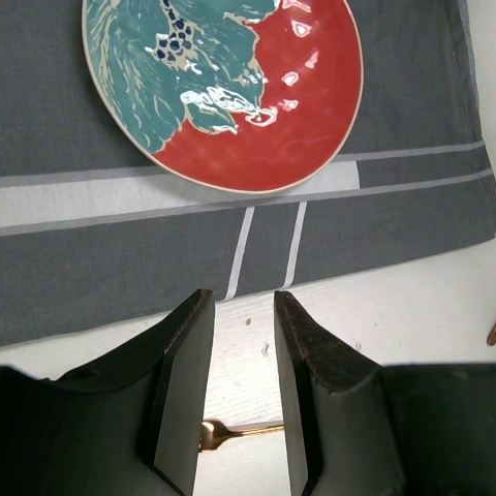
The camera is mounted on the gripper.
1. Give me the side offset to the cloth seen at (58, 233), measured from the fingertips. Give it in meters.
left 0.126 meters
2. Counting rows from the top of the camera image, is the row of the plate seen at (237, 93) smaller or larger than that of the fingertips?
smaller
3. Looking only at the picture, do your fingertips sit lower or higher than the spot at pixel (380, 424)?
higher
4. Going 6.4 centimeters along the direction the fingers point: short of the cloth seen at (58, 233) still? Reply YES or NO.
YES
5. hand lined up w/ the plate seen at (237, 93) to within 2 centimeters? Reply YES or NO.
NO
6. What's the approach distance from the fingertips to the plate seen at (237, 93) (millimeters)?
about 210 millimeters
